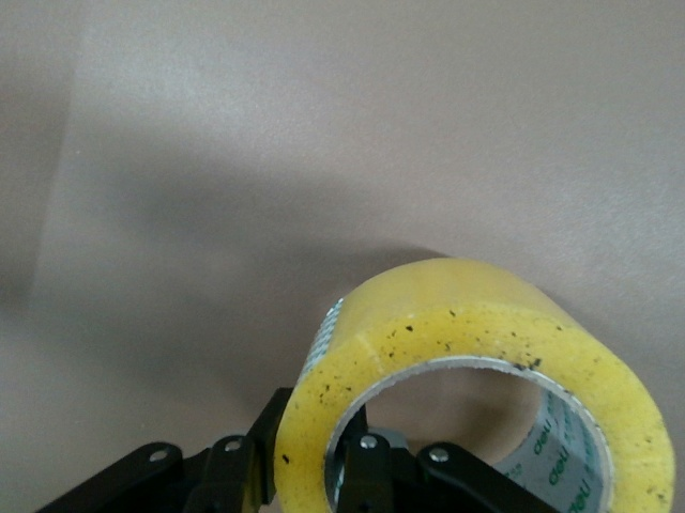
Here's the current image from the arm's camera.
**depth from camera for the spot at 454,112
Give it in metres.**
0.181 m

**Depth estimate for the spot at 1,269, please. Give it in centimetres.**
22.8 cm

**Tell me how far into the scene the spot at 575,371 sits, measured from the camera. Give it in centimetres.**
10.2 cm

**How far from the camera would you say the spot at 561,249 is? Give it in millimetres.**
177 mm

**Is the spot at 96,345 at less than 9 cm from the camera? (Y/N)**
N

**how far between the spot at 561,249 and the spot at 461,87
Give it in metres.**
0.083 m

